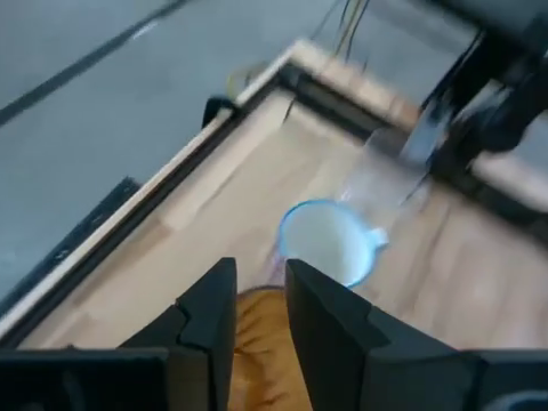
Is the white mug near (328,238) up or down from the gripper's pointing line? Down
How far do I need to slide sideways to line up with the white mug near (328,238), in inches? Right by 3.0 in
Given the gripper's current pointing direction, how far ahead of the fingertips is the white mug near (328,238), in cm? 19.6 cm
